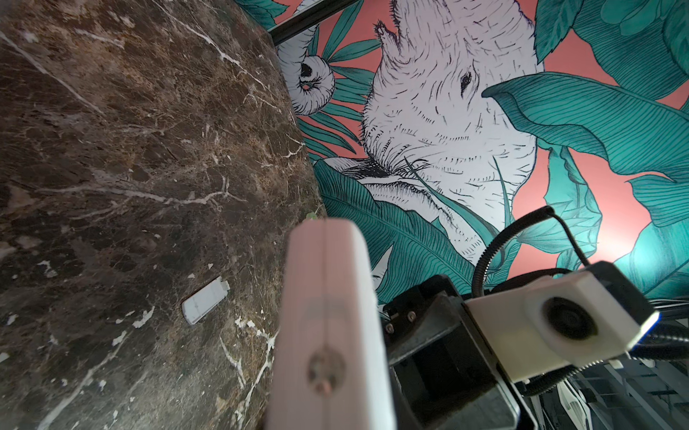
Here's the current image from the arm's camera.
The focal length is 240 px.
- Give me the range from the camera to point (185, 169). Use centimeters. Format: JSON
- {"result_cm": 29.9}
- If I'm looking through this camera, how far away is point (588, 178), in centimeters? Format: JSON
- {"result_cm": 62.4}
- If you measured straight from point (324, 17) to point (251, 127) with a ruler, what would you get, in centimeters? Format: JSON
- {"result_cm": 45.6}
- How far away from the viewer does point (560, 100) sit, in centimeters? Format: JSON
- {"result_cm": 60.9}
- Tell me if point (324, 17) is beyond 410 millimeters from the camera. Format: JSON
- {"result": true}
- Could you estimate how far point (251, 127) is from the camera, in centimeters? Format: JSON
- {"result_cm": 46.4}
